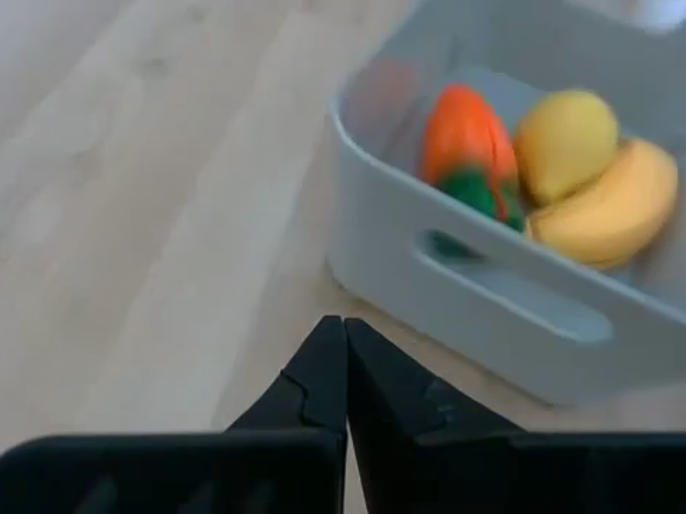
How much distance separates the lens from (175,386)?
0.161 metres

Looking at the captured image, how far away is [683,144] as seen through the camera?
22.2cm

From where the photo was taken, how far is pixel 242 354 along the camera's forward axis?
17.1cm

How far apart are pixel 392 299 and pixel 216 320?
0.225 feet

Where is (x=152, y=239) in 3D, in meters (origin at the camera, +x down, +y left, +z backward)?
(-0.008, 0.082, -0.191)

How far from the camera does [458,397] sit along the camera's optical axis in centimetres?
6.9

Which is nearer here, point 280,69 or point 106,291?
point 106,291

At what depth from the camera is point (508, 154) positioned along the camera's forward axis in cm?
20.3

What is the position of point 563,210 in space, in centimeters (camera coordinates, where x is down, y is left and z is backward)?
(-2.0, -9.3, -20.5)

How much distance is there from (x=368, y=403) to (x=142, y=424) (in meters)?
0.108

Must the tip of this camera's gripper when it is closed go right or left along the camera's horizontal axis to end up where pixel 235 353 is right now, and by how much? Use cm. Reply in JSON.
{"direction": "left", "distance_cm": 4.2}

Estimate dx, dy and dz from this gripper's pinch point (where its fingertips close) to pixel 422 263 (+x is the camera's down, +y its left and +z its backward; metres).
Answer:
(-0.018, -0.024, -0.043)

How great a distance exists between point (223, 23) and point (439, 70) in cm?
13.2

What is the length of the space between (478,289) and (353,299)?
5.6cm

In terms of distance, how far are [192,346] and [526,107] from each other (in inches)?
8.77

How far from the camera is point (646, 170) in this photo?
21.0 centimetres

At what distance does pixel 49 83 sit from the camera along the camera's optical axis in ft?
0.755

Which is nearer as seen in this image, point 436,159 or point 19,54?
point 436,159

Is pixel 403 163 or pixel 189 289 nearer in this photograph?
pixel 189 289

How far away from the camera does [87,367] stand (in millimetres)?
159

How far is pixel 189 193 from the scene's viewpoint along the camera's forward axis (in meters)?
0.207

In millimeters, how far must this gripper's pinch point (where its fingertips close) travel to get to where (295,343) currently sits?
71

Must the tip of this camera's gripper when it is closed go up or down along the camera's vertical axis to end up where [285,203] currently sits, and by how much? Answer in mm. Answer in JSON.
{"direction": "up", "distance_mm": 45}

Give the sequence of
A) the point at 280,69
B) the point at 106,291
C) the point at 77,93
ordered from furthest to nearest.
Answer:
1. the point at 280,69
2. the point at 77,93
3. the point at 106,291

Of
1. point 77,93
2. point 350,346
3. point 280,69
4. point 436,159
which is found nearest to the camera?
point 350,346

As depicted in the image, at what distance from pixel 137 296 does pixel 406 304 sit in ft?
0.345

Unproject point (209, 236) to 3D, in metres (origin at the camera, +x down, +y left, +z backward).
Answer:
(-0.009, 0.058, -0.197)
